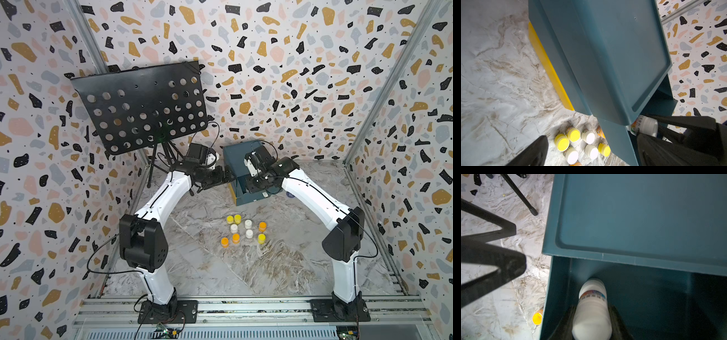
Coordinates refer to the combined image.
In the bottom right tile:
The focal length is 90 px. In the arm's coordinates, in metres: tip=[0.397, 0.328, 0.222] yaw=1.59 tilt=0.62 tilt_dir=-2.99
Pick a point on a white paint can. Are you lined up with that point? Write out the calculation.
White paint can: at (593, 303)
Going straight down, the gripper lands at: (592, 309)
Gap right in the picture ≈ 0.002 m
Gap up in the picture ≈ 0.011 m
Picture right, in the arm's axes = (cos(yaw), sin(yaw)) = (cos(1.59), sin(1.59)) = (-0.019, 1.000)
Picture up, in the arm's axes = (-sin(yaw), cos(yaw)) = (-1.000, -0.019)
Move = gap right × picture right + gap up × picture up = 0.002 × (-0.019, 1.000) + 0.011 × (-1.000, -0.019) = (-0.011, 0.002) m
Target = tip + move = (0.397, 0.328) + (-0.011, 0.002) = (0.386, 0.330) m
Length of the move = √((-0.011)² + 0.002²) = 0.011 m
Lined up (within 0.02 m)? 0.011 < 0.02, so yes
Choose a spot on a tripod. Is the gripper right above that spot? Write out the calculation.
Tripod: at (521, 195)
Going straight down, the gripper lands at: (592, 309)
Gap right in the picture ≈ -0.222 m
Gap up in the picture ≈ 0.240 m
Picture right, in the arm's axes = (cos(yaw), sin(yaw)) = (cos(1.59), sin(1.59)) = (-0.019, 1.000)
Picture up, in the arm's axes = (-sin(yaw), cos(yaw)) = (-1.000, -0.019)
Move = gap right × picture right + gap up × picture up = -0.222 × (-0.019, 1.000) + 0.240 × (-1.000, -0.019) = (-0.236, -0.227) m
Target = tip + move = (0.397, 0.328) + (-0.236, -0.227) = (0.161, 0.101) m
Length of the move = √((-0.236)² + (-0.227)²) = 0.327 m
Lined up (within 0.02 m)? 0.327 ≥ 0.02, so no
